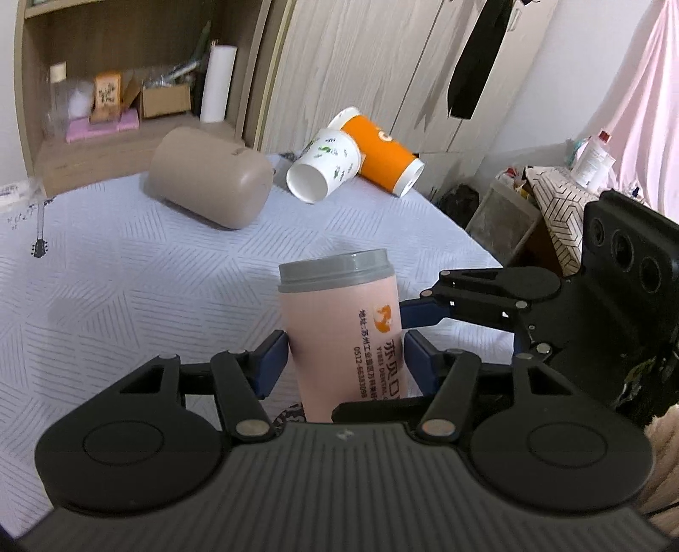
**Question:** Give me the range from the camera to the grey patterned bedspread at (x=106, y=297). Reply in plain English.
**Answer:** The estimated depth of the grey patterned bedspread at (x=106, y=297) from the camera is 19.2 centimetres.

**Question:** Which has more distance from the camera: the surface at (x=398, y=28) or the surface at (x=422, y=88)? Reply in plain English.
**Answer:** Seen from the camera, of the surface at (x=422, y=88) and the surface at (x=398, y=28) the further one is the surface at (x=422, y=88).

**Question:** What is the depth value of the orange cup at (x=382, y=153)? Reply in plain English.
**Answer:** The orange cup at (x=382, y=153) lies at roughly 40.7 centimetres from the camera.

